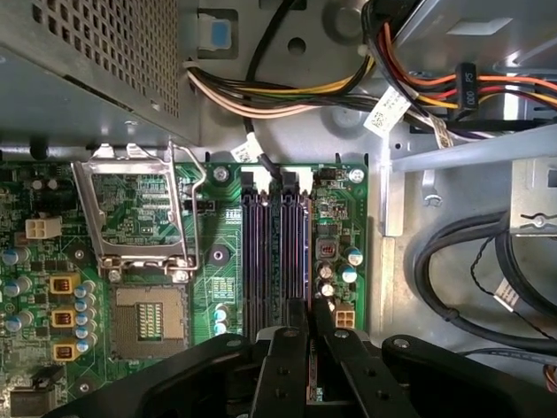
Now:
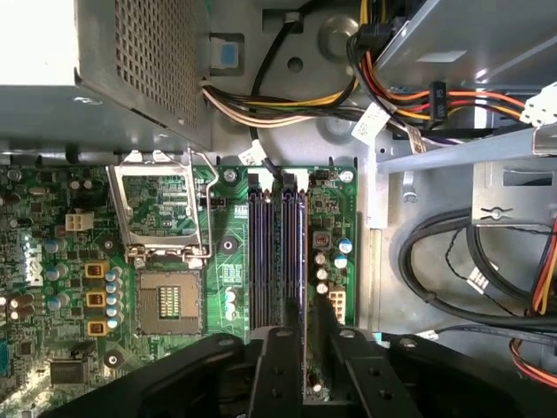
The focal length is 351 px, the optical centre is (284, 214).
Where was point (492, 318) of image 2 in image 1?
[523, 340]
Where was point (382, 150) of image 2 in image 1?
[397, 146]
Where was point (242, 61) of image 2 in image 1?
[235, 42]
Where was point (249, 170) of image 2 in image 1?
[243, 168]
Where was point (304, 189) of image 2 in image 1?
[307, 191]
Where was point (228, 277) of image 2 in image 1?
[219, 292]
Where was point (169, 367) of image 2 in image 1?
on the gripper
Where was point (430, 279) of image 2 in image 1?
[451, 294]
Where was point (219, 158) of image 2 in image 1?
[208, 154]
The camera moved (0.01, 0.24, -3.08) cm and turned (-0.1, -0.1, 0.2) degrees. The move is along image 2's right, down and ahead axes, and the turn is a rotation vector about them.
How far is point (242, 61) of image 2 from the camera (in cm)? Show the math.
Same point in image 1: (235, 42)
Lens distortion: small
Without the rotation = (235, 42) rotated by (0.1, 0.1, -0.2) degrees = (235, 41)
Shift in y = 41 - 61 = -20 px
Pixels from centre = 41 - 214 = -173 px
Depth = (focal length · move down - pixels from centre · move ahead) / shift = (351 · 0.24 - (-173) · (-3.08)) / (-20) = (84.24 - 532.84) / (-20) = -448.6 / (-20) = 22.4 cm
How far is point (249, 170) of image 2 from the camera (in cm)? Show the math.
Same point in image 1: (243, 168)
Lens distortion: small
Without the rotation = (243, 168) rotated by (0.1, 0.1, -0.2) degrees = (243, 168)
Shift in x = 243 - 249 = -6 px, too small to triangulate
Estimated depth ≈ 21.6 cm
